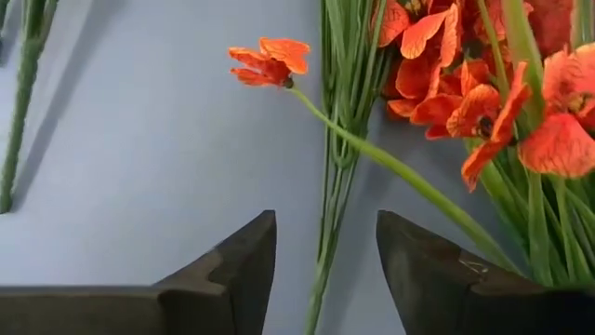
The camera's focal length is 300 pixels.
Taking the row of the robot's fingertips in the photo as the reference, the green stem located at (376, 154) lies above it.
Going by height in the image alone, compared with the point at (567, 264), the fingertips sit higher.
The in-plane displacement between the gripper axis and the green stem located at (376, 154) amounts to 0.020 meters right and 0.021 meters up.
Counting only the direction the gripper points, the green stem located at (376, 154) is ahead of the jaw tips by 0.017 meters.
